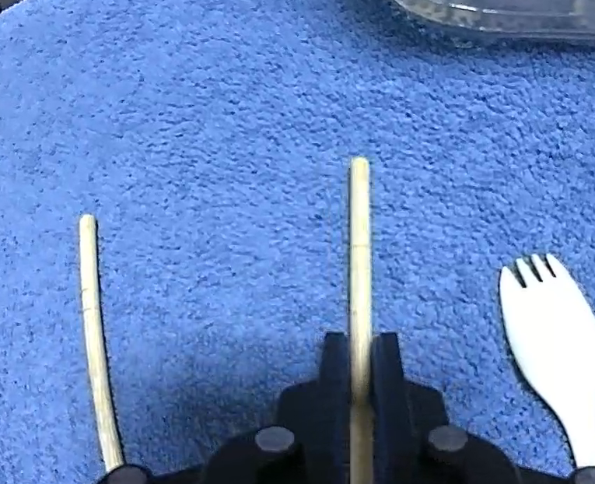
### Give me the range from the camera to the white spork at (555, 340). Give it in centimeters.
About 11 cm.

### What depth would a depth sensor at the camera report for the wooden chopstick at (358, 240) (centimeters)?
Depth: 14 cm.

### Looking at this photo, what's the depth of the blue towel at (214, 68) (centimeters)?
It's 17 cm away.

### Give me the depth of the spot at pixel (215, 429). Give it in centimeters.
It's 12 cm away.

